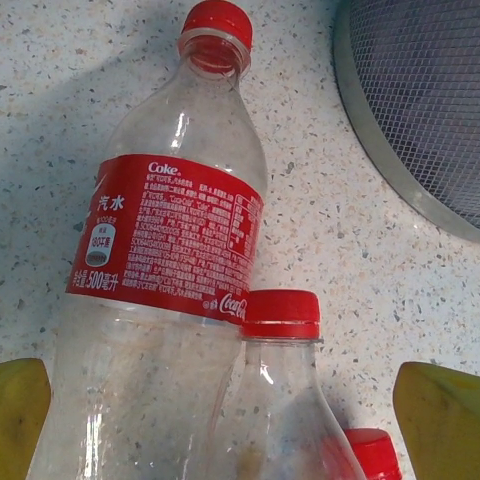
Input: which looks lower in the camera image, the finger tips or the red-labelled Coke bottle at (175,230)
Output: the finger tips
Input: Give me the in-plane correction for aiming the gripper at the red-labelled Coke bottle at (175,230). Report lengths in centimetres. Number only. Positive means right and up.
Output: [-1.3, 2.4]
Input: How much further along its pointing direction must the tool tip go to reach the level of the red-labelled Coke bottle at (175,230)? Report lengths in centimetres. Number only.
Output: 3.4
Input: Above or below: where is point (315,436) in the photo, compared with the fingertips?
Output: below
